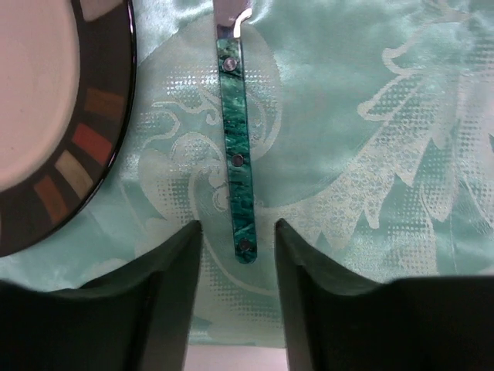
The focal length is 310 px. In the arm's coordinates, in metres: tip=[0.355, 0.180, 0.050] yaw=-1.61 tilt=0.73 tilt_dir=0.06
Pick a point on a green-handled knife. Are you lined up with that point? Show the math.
Green-handled knife: at (234, 147)
Spot straight below the gripper: (240, 221)
Error right in the picture ≈ -0.003 m
Error up in the picture ≈ 0.039 m
Picture right, in the arm's axes = (cos(yaw), sin(yaw)) = (cos(-1.61), sin(-1.61)) = (-0.039, -0.999)
Picture up, in the arm's axes = (-sin(yaw), cos(yaw)) = (0.999, -0.039)
Move = error right * picture right + error up * picture up = -0.003 * (-0.039, -0.999) + 0.039 * (0.999, -0.039) = (0.039, 0.001) m
New position = tip + move = (0.355, 0.180) + (0.039, 0.001) = (0.394, 0.181) m
Distance to move = sqrt(0.039^2 + 0.001^2) = 0.039 m
Lined up (within 0.02 m)? 0.039 >= 0.02, so no
